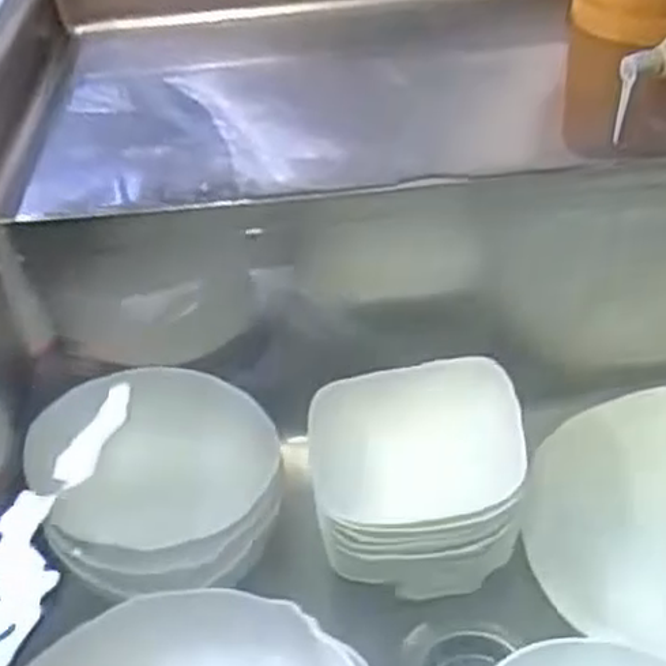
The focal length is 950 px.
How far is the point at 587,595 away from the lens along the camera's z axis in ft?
2.214

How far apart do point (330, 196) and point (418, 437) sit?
0.181 m

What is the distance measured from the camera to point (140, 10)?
91.3 centimetres

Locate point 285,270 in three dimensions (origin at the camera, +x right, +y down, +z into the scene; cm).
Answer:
(-3.4, -4.3, 69.7)

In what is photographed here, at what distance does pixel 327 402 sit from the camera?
63.9cm

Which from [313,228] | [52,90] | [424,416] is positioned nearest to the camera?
[424,416]

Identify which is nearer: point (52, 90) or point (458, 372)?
point (458, 372)

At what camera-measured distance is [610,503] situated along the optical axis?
66.5cm

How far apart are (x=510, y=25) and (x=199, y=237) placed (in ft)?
1.357

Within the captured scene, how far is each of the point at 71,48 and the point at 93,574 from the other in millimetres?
515

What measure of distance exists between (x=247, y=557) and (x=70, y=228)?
26.0 cm

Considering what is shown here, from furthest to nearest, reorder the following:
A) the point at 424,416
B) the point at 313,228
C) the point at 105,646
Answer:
the point at 313,228 > the point at 424,416 > the point at 105,646

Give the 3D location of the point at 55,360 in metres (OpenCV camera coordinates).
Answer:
(-0.198, 0.021, 0.693)

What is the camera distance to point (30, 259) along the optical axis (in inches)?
26.90

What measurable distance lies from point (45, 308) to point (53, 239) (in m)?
0.050

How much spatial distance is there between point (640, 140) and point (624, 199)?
0.060m

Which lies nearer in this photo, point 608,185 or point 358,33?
point 608,185

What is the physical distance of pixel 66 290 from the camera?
2.270ft

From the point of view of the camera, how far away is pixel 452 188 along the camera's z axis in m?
0.672

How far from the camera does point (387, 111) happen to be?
931mm

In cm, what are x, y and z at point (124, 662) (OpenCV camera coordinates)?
(-12.4, 19.5, 55.1)

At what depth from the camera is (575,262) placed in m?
0.655
